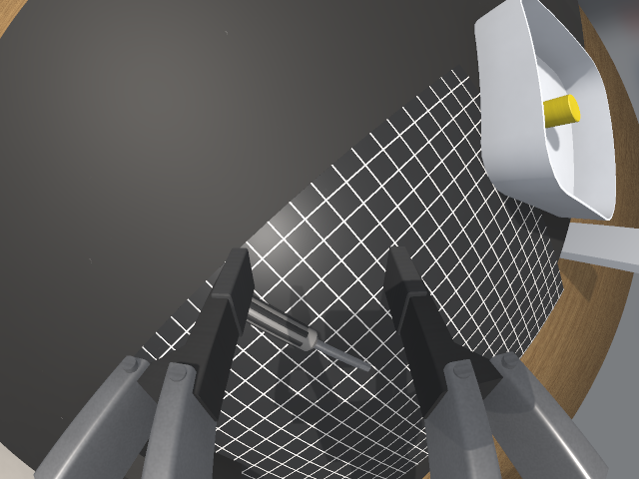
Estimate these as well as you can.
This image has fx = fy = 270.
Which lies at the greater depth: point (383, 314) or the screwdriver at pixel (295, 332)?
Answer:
point (383, 314)
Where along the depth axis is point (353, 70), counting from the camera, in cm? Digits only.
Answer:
17.8
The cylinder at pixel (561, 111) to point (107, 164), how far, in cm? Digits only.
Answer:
41.5
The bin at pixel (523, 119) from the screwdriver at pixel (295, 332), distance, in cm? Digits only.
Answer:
23.5
